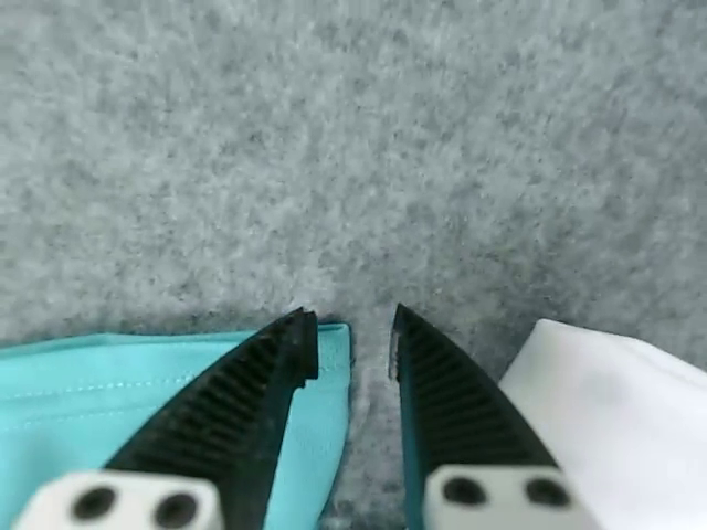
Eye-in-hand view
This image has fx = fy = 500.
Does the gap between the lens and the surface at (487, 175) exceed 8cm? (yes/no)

yes

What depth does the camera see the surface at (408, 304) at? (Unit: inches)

5.2in

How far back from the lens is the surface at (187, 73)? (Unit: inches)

4.4in

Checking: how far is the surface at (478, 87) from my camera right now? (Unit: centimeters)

11.4cm

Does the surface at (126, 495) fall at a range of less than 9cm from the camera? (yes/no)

yes

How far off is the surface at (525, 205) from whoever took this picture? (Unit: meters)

0.123m

